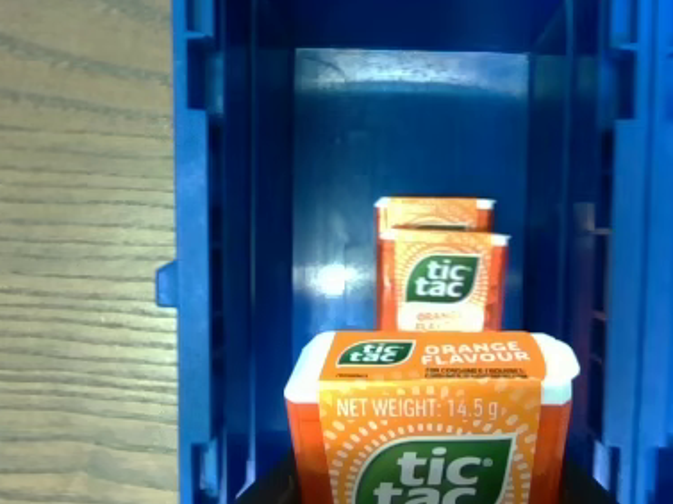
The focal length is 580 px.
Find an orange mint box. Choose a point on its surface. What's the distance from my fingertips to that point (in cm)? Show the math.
Where the fingertips would meet: pixel (419, 484), depth ~ 9.6 cm
Orange mint box: pixel (427, 411), depth ~ 7.4 cm
Ahead = object depth - fingertip depth = 7.4 - 9.6 = -2.2 cm
Right of the fingertips ~ 0.1 cm
Down from the fingertips ~ -1.7 cm
Distance = sqrt(ahead**2 + right**2 + down**2) = sqrt((-2.2)**2 + 0.1**2 + (-1.7)**2) = 2.8 cm
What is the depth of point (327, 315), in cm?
20.2
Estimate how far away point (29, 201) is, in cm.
20.1
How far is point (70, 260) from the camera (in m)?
0.202
